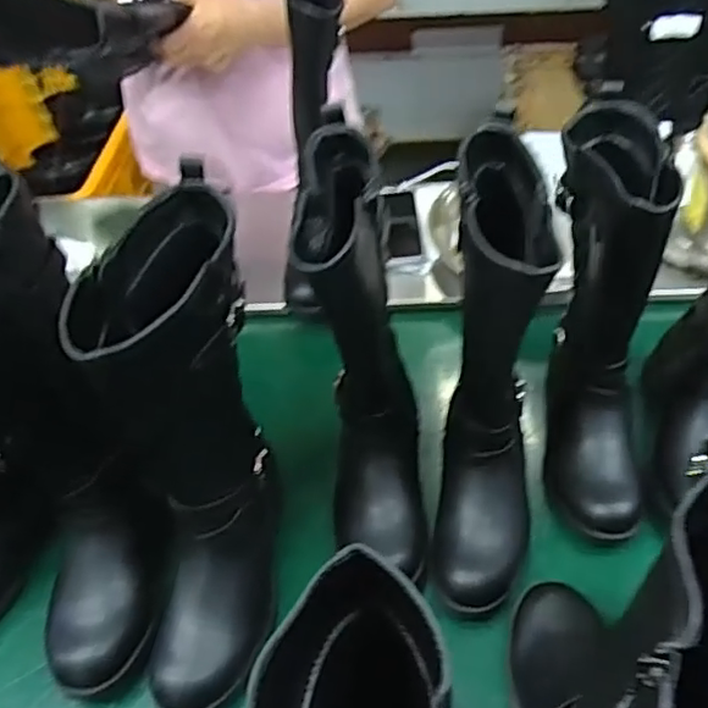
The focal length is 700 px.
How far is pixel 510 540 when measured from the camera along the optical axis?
58.3 cm

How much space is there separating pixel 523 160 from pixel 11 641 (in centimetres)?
57.5

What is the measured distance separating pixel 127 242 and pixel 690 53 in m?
0.964

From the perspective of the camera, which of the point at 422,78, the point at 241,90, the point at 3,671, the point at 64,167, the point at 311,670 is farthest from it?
the point at 422,78

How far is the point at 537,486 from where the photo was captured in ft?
2.167

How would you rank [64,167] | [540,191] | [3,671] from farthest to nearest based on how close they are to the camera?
[64,167] > [3,671] > [540,191]

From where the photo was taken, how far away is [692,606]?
0.224 metres

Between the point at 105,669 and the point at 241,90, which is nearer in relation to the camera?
the point at 105,669

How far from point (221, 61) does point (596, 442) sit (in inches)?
24.37

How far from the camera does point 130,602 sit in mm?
582

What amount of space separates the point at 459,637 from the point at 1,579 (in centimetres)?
39.6

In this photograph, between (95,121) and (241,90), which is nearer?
(241,90)

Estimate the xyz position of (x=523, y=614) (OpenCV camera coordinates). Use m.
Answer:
(0.132, 0.203, 0.528)

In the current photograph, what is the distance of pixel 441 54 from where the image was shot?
2.429 meters

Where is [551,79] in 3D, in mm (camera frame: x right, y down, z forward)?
(433, -594, 1524)

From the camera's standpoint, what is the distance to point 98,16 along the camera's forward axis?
0.629 m

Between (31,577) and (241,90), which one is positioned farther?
(241,90)

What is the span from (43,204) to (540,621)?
0.903m

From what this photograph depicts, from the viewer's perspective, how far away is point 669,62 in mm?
1039

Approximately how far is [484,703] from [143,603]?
0.289 metres

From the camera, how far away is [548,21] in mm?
2195

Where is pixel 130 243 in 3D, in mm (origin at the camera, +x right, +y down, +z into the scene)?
(-137, -67, 452)

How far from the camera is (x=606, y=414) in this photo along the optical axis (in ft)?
2.032
